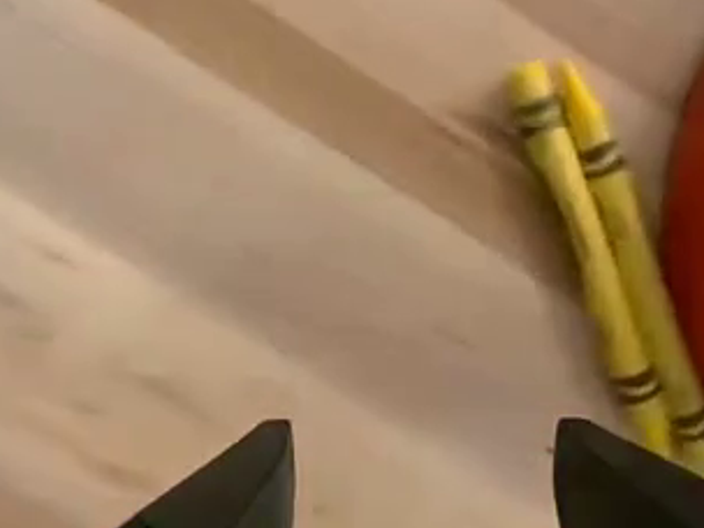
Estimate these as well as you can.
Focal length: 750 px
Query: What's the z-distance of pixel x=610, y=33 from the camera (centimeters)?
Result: About 16.7 centimeters.
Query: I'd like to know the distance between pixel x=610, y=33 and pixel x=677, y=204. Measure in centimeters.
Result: Just about 4.0 centimeters.
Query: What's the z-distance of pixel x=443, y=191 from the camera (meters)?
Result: 0.169 meters from the camera.
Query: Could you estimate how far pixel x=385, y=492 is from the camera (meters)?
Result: 0.173 meters.
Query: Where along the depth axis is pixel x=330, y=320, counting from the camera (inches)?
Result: Approximately 6.7 inches.
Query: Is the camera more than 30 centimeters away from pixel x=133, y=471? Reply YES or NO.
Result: NO.
